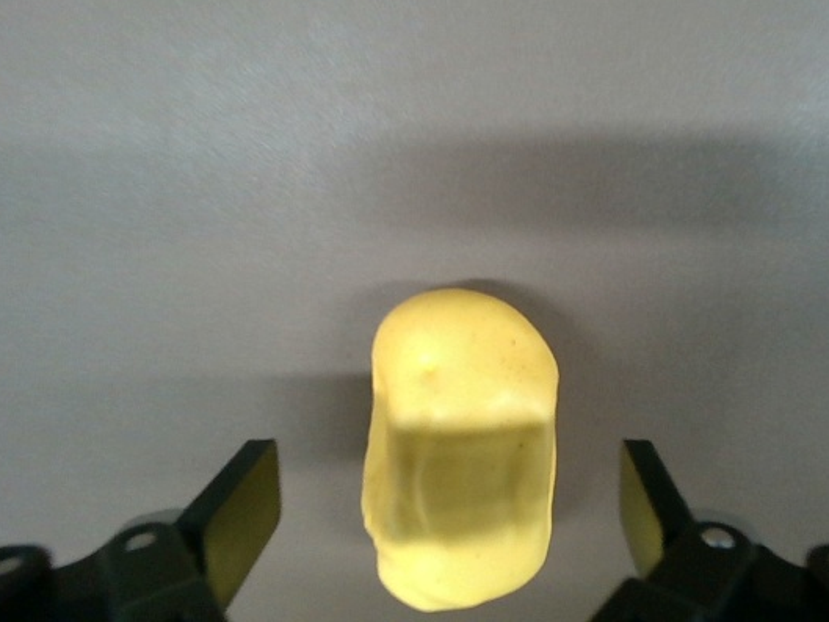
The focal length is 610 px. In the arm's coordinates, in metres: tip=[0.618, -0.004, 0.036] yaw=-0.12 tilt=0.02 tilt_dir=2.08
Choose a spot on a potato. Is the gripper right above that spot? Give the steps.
Potato: at (459, 464)
Spot straight below the gripper: (450, 482)
Offset right in the picture: about 0.002 m
Offset up in the picture: about 0.006 m
Picture right, in the arm's axes = (cos(yaw), sin(yaw)) = (cos(-0.12), sin(-0.12)) = (0.993, -0.120)
Picture up, in the arm's axes = (-sin(yaw), cos(yaw)) = (0.120, 0.993)
Move = offset right * picture right + offset up * picture up = 0.002 * (0.993, -0.120) + 0.006 * (0.120, 0.993) = (0.003, 0.006) m
Target = tip + move = (0.618, -0.004) + (0.003, 0.006) = (0.621, 0.002) m
Length of the move = sqrt(0.003^2 + 0.006^2) = 0.007 m
Lined up (within 0.02 m)? 0.007 < 0.02, so yes
